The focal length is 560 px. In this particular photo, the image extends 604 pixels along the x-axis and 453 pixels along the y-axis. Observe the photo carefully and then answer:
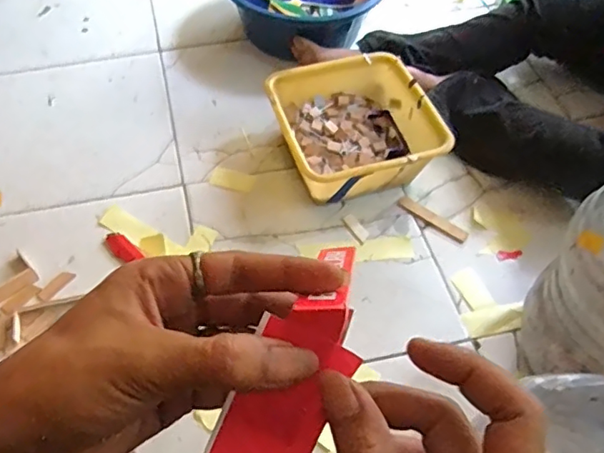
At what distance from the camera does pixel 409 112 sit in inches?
40.69

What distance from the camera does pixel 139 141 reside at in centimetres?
106.1

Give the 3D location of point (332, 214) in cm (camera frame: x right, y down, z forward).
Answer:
(5.3, -2.1, 99.4)

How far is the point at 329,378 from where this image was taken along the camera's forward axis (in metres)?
0.22

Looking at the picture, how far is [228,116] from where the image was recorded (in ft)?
3.63

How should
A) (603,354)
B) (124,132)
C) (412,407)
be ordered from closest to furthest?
(412,407), (603,354), (124,132)

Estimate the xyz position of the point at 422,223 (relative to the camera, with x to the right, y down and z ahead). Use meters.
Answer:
(0.212, -0.004, 1.000)

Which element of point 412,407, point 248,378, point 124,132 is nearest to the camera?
point 248,378

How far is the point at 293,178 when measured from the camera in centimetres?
104.3

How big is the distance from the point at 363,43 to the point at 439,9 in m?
0.27

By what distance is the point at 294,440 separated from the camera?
23.2 cm

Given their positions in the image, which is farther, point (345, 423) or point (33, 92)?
point (33, 92)

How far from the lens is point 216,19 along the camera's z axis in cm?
127.9

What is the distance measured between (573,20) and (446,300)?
599mm

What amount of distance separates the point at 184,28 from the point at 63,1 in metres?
0.32

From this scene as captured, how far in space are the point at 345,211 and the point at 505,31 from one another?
1.596 ft

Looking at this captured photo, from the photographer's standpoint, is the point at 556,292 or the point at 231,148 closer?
the point at 556,292

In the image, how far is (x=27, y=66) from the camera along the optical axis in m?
1.19

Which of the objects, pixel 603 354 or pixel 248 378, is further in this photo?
pixel 603 354

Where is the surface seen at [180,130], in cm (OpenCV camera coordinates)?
(-23.8, -18.8, 107.9)

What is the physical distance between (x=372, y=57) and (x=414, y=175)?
0.23m

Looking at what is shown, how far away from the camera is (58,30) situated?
125.6cm

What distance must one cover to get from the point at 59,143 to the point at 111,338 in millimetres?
961
